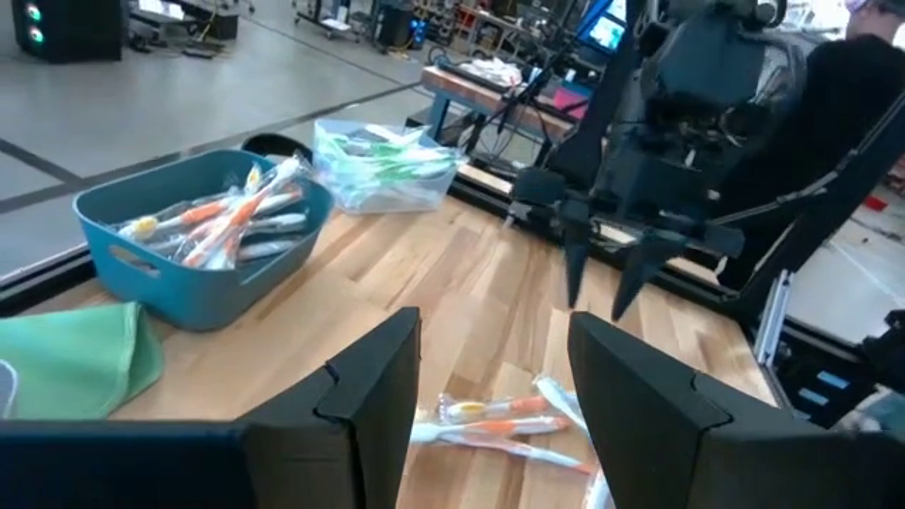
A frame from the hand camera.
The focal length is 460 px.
Question: To push the green cloth at pixel (x=82, y=354) off the nearer of the photo's left and right edges, which side of it do I poke, right or left?
Answer: right

Question: Would a person facing the camera need to reach to their left to get the teal bin at pixel (x=200, y=299)?
Answer: no

